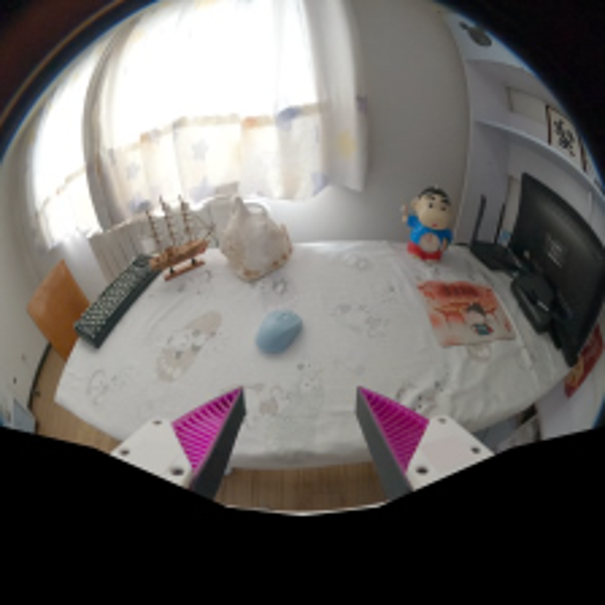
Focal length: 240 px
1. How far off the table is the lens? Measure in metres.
Approx. 0.351 m
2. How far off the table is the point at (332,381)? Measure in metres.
Approx. 0.000 m
